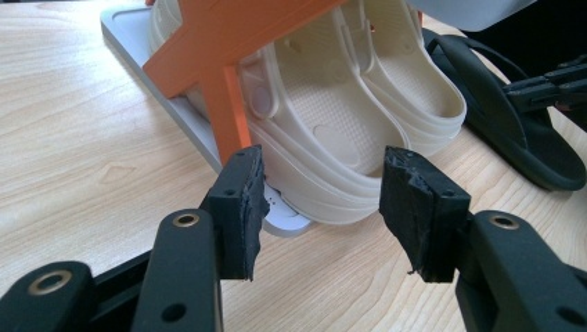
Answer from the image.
> How far off is the point at 274,240 from whoever took this picture?
(A) 31 centimetres (B) 20 centimetres
(B)
> What's the distance from my viewpoint to the point at 222,15?
(A) 80 centimetres (B) 14 centimetres (C) 45 centimetres (D) 25 centimetres
(B)
> the depth at the point at 485,181?
(A) 18 centimetres (B) 32 centimetres (C) 10 centimetres (D) 6 centimetres
(B)
> Let me check the distance from the point at 274,240 to the point at 485,181.
(A) 24 centimetres (B) 14 centimetres
(A)
